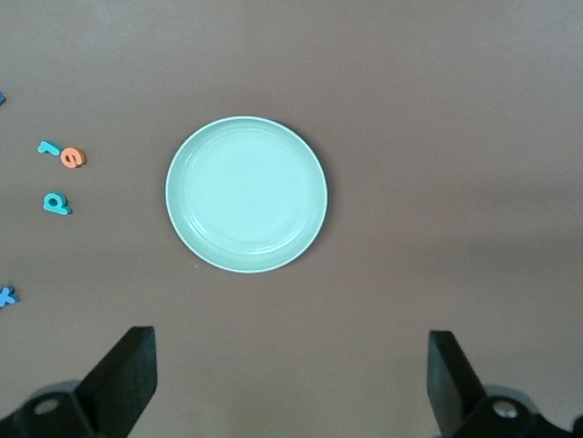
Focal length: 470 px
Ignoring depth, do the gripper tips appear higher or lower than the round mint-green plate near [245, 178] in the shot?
lower

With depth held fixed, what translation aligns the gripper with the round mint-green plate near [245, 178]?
8.8 centimeters left and 0.2 centimeters up

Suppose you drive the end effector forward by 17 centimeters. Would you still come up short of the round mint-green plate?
yes

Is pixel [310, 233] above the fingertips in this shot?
yes

